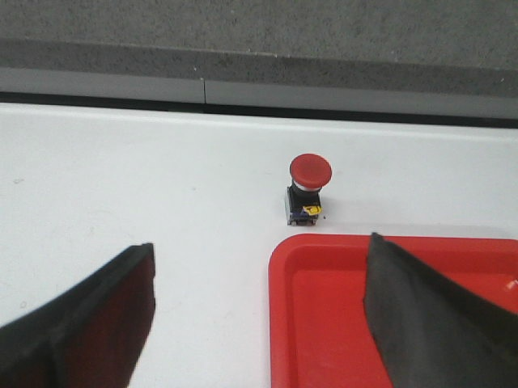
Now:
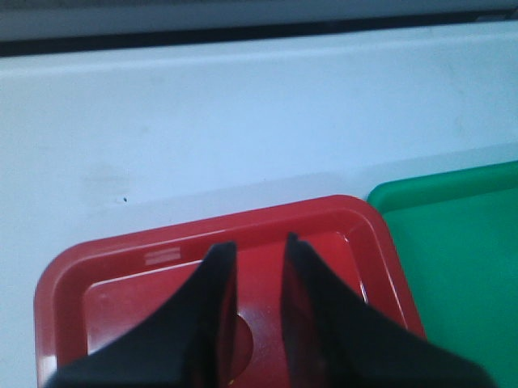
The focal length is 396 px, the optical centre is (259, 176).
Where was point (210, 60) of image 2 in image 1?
[390, 132]
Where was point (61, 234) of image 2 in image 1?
[278, 232]
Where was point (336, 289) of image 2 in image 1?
on the gripper
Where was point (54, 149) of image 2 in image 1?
[276, 175]
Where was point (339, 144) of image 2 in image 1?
[503, 209]
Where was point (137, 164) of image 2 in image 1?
[334, 195]
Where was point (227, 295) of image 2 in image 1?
on the gripper
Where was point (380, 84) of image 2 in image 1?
out of view
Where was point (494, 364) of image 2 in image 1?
out of view
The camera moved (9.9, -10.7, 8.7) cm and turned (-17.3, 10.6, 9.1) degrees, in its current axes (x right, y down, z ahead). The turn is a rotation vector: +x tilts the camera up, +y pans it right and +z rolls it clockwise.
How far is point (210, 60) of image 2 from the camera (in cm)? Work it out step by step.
Match in image 1: (390, 132)
Lens distortion: small
Corrected for the turn = (390, 132) rotated by (17.3, -10.6, -9.1) degrees = (302, -8)
Parallax in x = 302 - 210 = 92 px
Pixels from centre = 302 - 259 = 43 px
Depth = (focal length * move right - pixels from centre * move ahead) / parallax = (396 * 9.9 - 43 * 8.7) / 92 = (3920.4 - 374.1) / 92 = 3546.3 / 92 = 38.5 cm
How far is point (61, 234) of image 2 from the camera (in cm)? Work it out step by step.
Match in image 1: (278, 232)
Lens distortion: small
Corrected for the turn = (278, 232) rotated by (17.3, -10.6, -9.1) degrees = (203, 114)
Parallax in x = 203 - 61 = 142 px
Pixels from centre = 203 - 259 = -56 px
Depth = (focal length * move right - pixels from centre * move ahead) / parallax = (396 * 9.9 - (-56) * 8.7) / 142 = (3920.4 - (-487.2)) / 142 = 4407.6 / 142 = 31.0 cm
